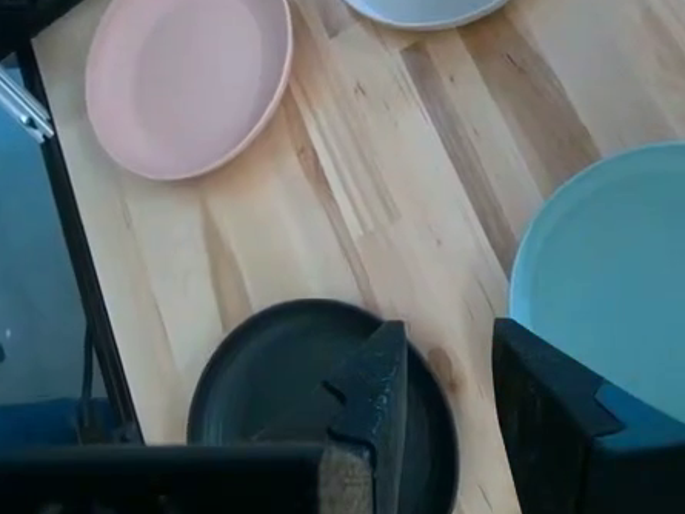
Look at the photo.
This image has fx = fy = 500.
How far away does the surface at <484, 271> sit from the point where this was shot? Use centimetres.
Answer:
32.5
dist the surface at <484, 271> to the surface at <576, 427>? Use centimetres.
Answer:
27.2
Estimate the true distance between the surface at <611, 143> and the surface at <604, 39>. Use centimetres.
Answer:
7.1
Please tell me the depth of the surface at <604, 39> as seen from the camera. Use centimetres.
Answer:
30.7
